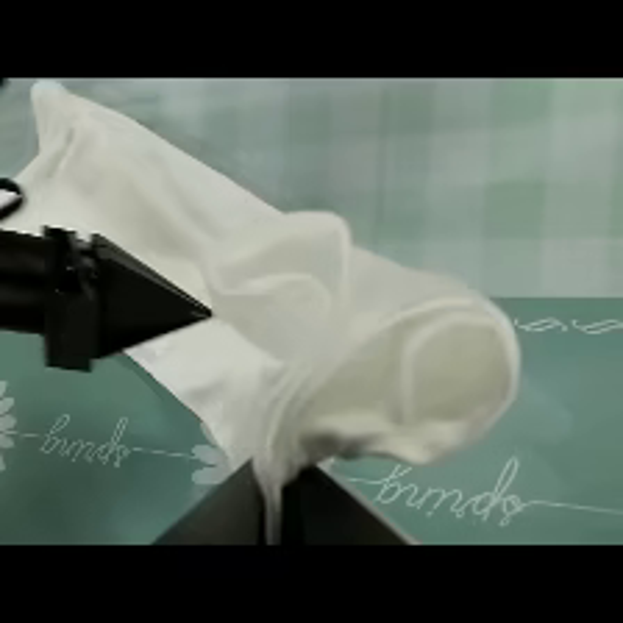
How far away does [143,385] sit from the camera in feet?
1.766

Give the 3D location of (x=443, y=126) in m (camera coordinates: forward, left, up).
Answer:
(0.450, -0.122, 0.155)

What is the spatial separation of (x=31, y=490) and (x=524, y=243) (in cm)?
46.1

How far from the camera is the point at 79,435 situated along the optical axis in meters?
0.563

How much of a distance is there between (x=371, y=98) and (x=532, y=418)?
0.256 meters

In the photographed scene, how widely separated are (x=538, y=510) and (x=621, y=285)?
15.1 centimetres

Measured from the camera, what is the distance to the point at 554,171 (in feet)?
1.372

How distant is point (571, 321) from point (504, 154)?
121mm

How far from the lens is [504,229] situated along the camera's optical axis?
0.428m

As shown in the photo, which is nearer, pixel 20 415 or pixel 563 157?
pixel 563 157

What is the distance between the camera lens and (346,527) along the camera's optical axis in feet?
0.455

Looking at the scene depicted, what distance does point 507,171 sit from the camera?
0.431 metres

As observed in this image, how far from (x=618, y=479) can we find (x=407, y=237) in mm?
207

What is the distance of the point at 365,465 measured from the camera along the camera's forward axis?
0.459 meters

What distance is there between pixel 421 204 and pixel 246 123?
0.162 m

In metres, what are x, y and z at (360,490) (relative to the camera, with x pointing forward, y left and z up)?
(0.458, -0.064, -0.104)

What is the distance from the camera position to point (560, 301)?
0.411 metres

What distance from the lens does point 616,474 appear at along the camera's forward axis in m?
0.392

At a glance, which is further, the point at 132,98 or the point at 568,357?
the point at 132,98

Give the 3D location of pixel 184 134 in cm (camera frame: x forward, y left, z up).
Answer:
(53.9, 7.2, 17.9)
